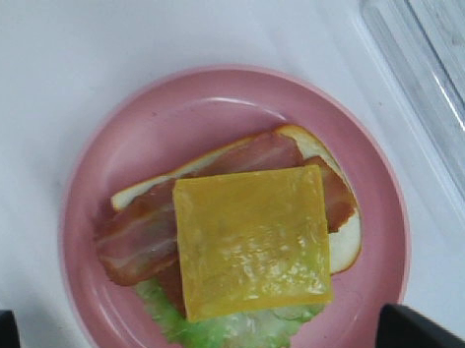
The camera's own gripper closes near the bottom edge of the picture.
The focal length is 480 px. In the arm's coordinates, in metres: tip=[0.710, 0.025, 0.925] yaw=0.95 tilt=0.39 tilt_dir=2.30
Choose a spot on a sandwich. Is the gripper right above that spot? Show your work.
Sandwich: pixel (231, 243)
Where the gripper would land: (165, 274)
Offset right in the picture ≈ 0.037 m
Offset up in the picture ≈ 0.019 m
Picture right, in the arm's axes = (cos(yaw), sin(yaw)) = (cos(0.95), sin(0.95)) = (0.582, 0.813)
Picture up, in the arm's axes = (-sin(yaw), cos(yaw)) = (-0.813, 0.582)
Move = offset right · picture right + offset up · picture up = 0.037 · (0.582, 0.813) + 0.019 · (-0.813, 0.582) = (0.006, 0.041) m
New position = tip + move = (0.710, 0.025) + (0.006, 0.041) = (0.716, 0.066) m
Length of the move = √(0.006² + 0.041²) = 0.041 m
Lined up (within 0.02 m)? 0.041 ≥ 0.02, so no
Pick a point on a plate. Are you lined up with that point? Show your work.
Plate: pixel (189, 113)
Where the gripper would land: (165, 274)
Offset right in the picture ≈ 0.014 m
Offset up in the picture ≈ 0.099 m
Picture right, in the arm's axes = (cos(yaw), sin(yaw)) = (cos(0.95), sin(0.95)) = (0.582, 0.813)
Picture up, in the arm's axes = (-sin(yaw), cos(yaw)) = (-0.813, 0.582)
Move = offset right · picture right + offset up · picture up = 0.014 · (0.582, 0.813) + 0.099 · (-0.813, 0.582) = (-0.072, 0.069) m
New position = tip + move = (0.710, 0.025) + (-0.072, 0.069) = (0.638, 0.094) m
Length of the move = √((-0.072)² + 0.069²) = 0.100 m
Lined up (within 0.02 m)? 0.100 ≥ 0.02, so no
